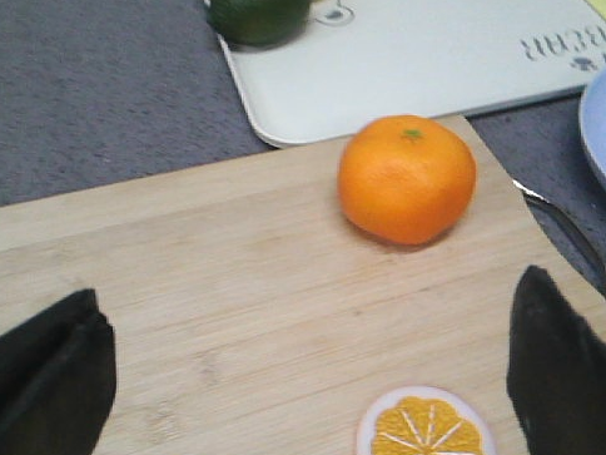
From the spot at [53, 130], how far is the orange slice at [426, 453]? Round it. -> 32 cm.
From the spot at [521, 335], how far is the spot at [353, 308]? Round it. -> 21 cm.
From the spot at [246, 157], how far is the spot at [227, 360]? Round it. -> 14 cm.
